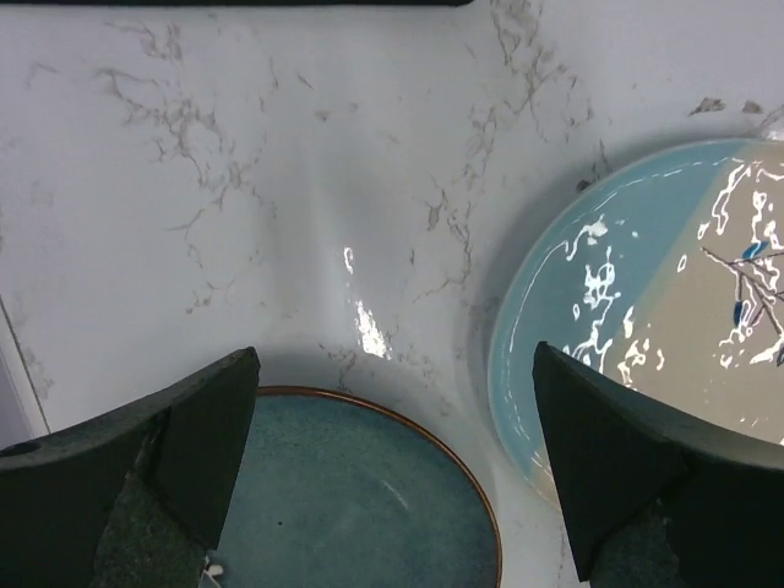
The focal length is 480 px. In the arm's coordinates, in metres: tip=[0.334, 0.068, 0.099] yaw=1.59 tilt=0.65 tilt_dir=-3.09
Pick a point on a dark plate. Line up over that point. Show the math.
Dark plate: pixel (355, 490)
Spot straight below the gripper: (400, 292)
Offset right in the picture ≈ -0.024 m
Offset up in the picture ≈ -0.106 m
Picture right, in the arm's axes = (cos(yaw), sin(yaw)) = (cos(1.59), sin(1.59)) = (-0.019, 1.000)
Picture up, in the arm's axes = (-sin(yaw), cos(yaw)) = (-1.000, -0.019)
Move = offset right * picture right + offset up * picture up = -0.024 * (-0.019, 1.000) + (-0.106) * (-1.000, -0.019) = (0.106, -0.022) m
Target = tip + move = (0.334, 0.068) + (0.106, -0.022) = (0.440, 0.046) m
Distance to move = sqrt(0.106^2 + (-0.022)^2) = 0.108 m
Lined up before the move (within 0.02 m)? 0.108 >= 0.02, so no
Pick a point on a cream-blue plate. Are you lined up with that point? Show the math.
Cream-blue plate: pixel (651, 305)
Spot straight below the gripper: (400, 292)
Offset right in the picture ≈ 0.125 m
Offset up in the picture ≈ -0.006 m
Picture right, in the arm's axes = (cos(yaw), sin(yaw)) = (cos(1.59), sin(1.59)) = (-0.019, 1.000)
Picture up, in the arm's axes = (-sin(yaw), cos(yaw)) = (-1.000, -0.019)
Move = offset right * picture right + offset up * picture up = 0.125 * (-0.019, 1.000) + (-0.006) * (-1.000, -0.019) = (0.004, 0.125) m
Target = tip + move = (0.334, 0.068) + (0.004, 0.125) = (0.338, 0.193) m
Distance to move = sqrt(0.004^2 + 0.125^2) = 0.125 m
Lined up (within 0.02 m)? 0.125 >= 0.02, so no
